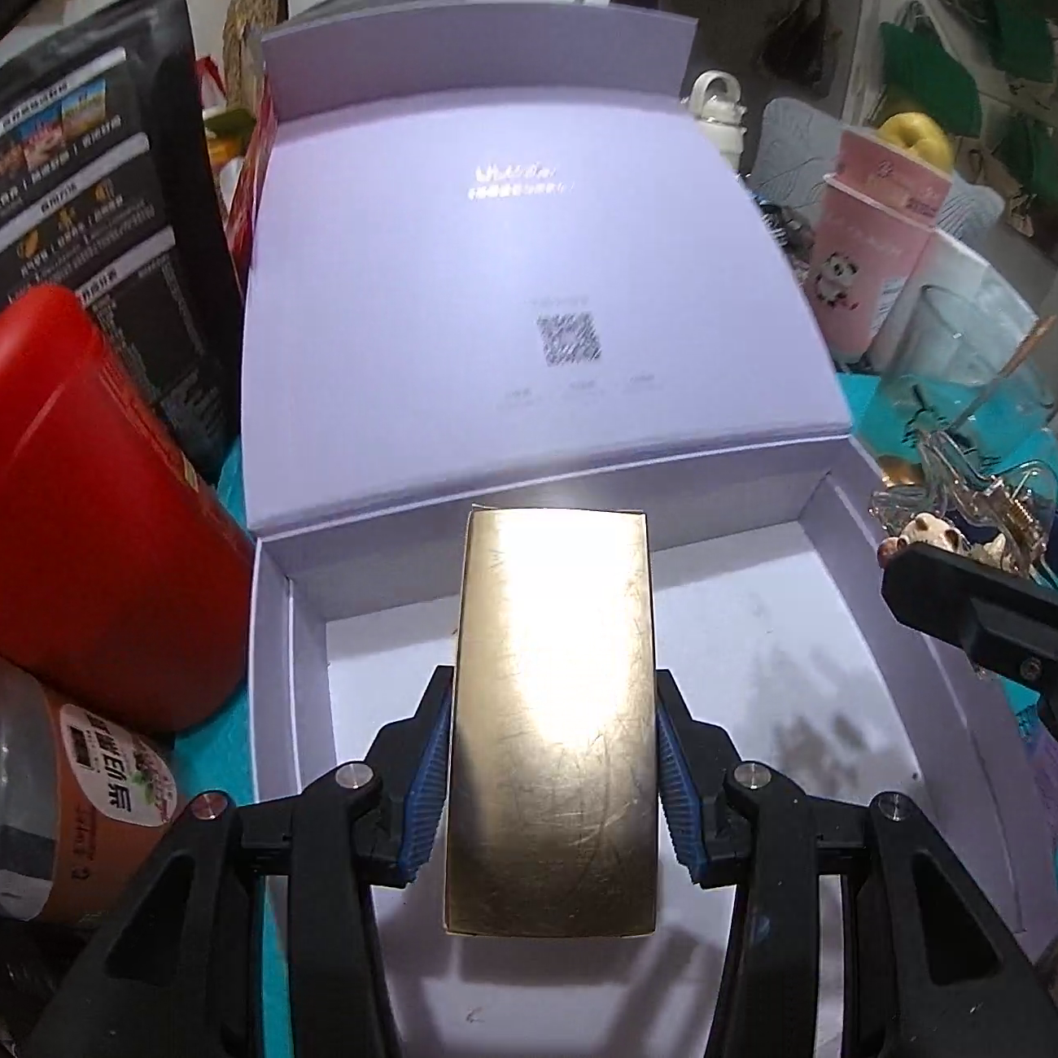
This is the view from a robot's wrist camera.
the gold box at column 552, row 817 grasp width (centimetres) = 4
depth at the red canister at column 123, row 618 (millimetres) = 106
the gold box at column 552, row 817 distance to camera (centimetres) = 9
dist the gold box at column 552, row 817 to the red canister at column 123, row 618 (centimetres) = 13
